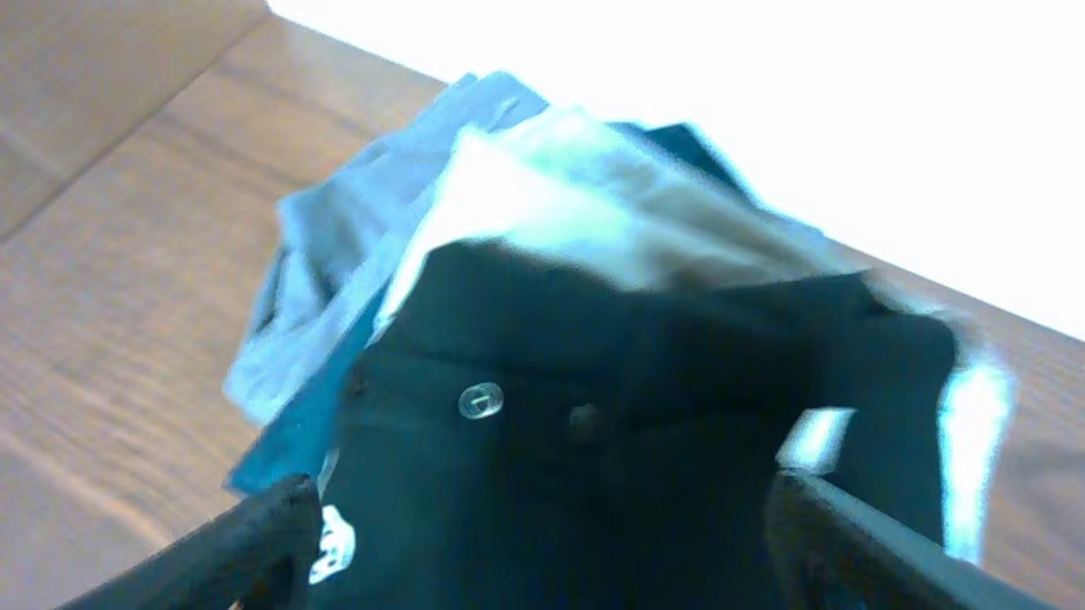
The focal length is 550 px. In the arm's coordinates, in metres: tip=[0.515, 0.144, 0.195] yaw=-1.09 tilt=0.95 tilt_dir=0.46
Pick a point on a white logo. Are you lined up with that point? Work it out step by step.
White logo: pixel (336, 536)
Going straight down, the gripper lands at: (532, 549)
Gap right in the picture ≈ -0.068 m
Gap up in the picture ≈ 0.004 m
Picture right, in the arm's axes = (cos(yaw), sin(yaw)) = (cos(-1.09), sin(-1.09)) = (0.462, -0.887)
Picture up, in the arm's axes = (-sin(yaw), cos(yaw)) = (0.887, 0.462)
Move = gap right · picture right + gap up · picture up = -0.068 · (0.462, -0.887) + 0.004 · (0.887, 0.462) = (-0.028, 0.062) m
Target = tip + move = (0.515, 0.144) + (-0.028, 0.062) = (0.487, 0.206) m
Length of the move = √((-0.028)² + 0.062²) = 0.068 m
Lined up (within 0.02 m)? 0.068 ≥ 0.02, so no
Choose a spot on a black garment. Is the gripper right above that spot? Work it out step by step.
Black garment: pixel (570, 502)
Going straight down, the gripper lands at: (532, 549)
Gap right in the picture ≈ 0.013 m
Gap up in the picture ≈ 0.016 m
Picture right, in the arm's axes = (cos(yaw), sin(yaw)) = (cos(-1.09), sin(-1.09)) = (0.462, -0.887)
Picture up, in the arm's axes = (-sin(yaw), cos(yaw)) = (0.887, 0.462)
Move = gap right · picture right + gap up · picture up = 0.013 · (0.462, -0.887) + 0.016 · (0.887, 0.462) = (0.020, -0.004) m
Target = tip + move = (0.515, 0.144) + (0.020, -0.004) = (0.535, 0.140) m
Length of the move = √(0.020² + (-0.004)²) = 0.02040 m
Lined up (within 0.02 m)? 0.02040 ≥ 0.02, so no
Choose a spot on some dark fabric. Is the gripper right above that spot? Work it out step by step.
Dark fabric: pixel (289, 449)
Going straight down, the gripper lands at: (532, 549)
Gap right in the picture ≈ -0.118 m
Gap up in the picture ≈ 0.047 m
Picture right, in the arm's axes = (cos(yaw), sin(yaw)) = (cos(-1.09), sin(-1.09)) = (0.462, -0.887)
Picture up, in the arm's axes = (-sin(yaw), cos(yaw)) = (0.887, 0.462)
Move = gap right · picture right + gap up · picture up = -0.118 · (0.462, -0.887) + 0.047 · (0.887, 0.462) = (-0.013, 0.126) m
Target = tip + move = (0.515, 0.144) + (-0.013, 0.126) = (0.502, 0.270) m
Length of the move = √((-0.013)² + 0.126²) = 0.127 m
Lined up (within 0.02 m)? 0.127 ≥ 0.02, so no
